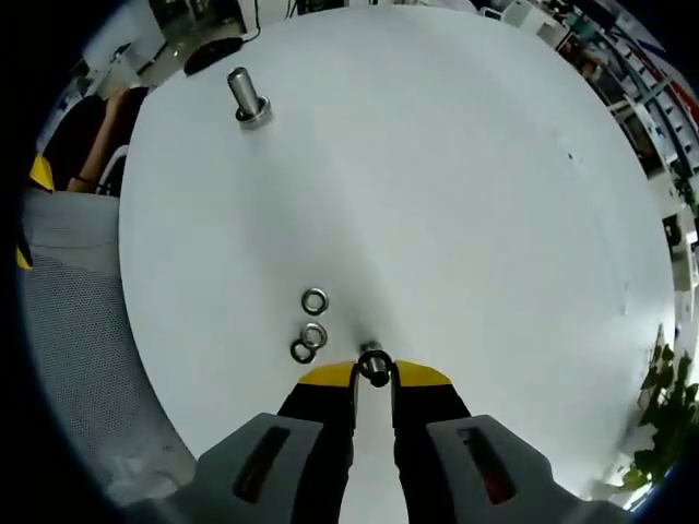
From the camera's point of view, is the surface at (223,314) more than 0.3 metres away? True or false?
Answer:
False
what depth is the surface at (393,141) at
Give it in m.
Answer:
~0.180 metres
distance camera the surface at (499,235)
Give it in m.
Answer:
~0.171 metres
Find the depth of the surface at (244,106). Give it in m.
Answer:
~0.154 metres
Quick one: depth of the surface at (303,178)? Give it in m.
Answer:
~0.170 metres
Measure how much further back the surface at (403,127) is relative to the surface at (379,332). Give it in m.
Answer:
~0.030 metres
